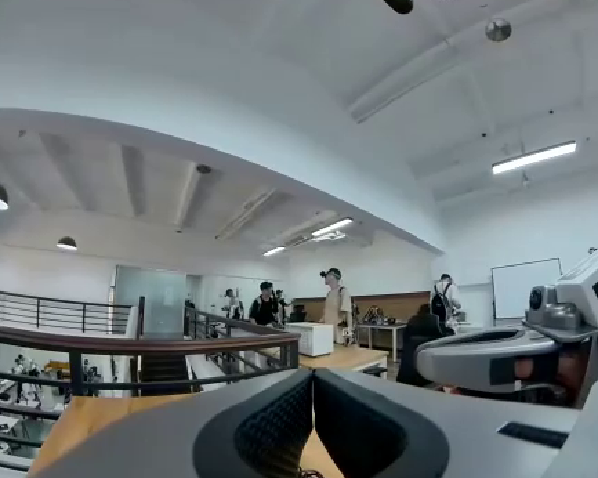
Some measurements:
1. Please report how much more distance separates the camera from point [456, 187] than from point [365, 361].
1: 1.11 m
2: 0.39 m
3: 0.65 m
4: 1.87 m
4
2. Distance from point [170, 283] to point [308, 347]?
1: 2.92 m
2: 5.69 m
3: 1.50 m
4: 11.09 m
2
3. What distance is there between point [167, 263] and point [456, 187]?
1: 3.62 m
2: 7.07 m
2
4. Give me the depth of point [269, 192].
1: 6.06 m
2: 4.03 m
2
